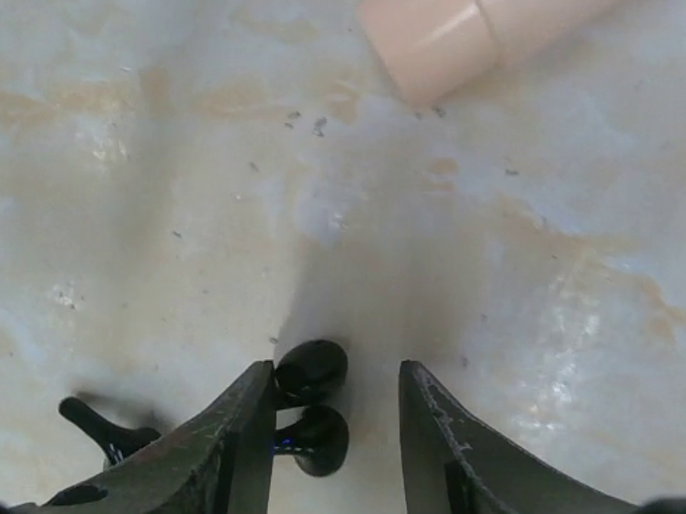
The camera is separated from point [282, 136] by 6.0 in.
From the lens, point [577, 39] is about 5.6 in away.
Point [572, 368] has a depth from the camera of 5.9 in.
